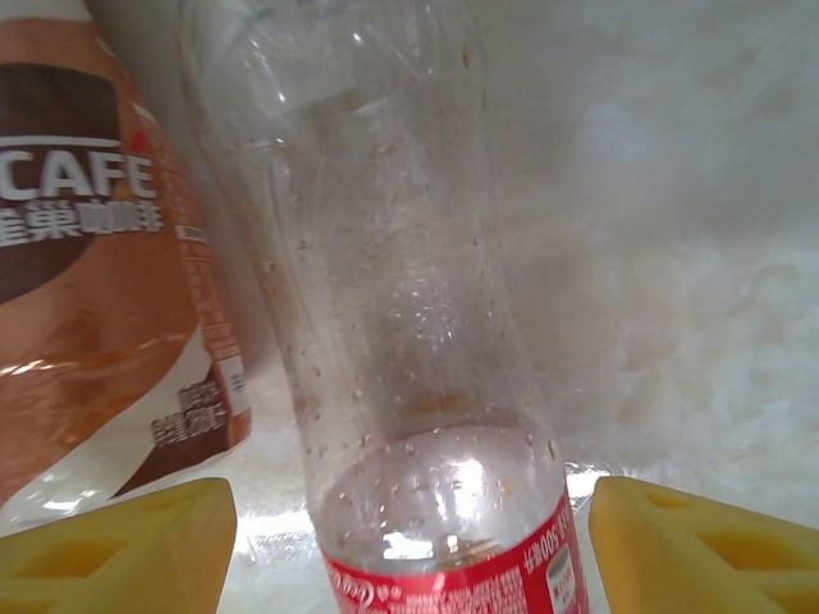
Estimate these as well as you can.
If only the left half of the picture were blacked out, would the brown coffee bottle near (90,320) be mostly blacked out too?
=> Yes
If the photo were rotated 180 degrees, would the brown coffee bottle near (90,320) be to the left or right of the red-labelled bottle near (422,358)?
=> Right
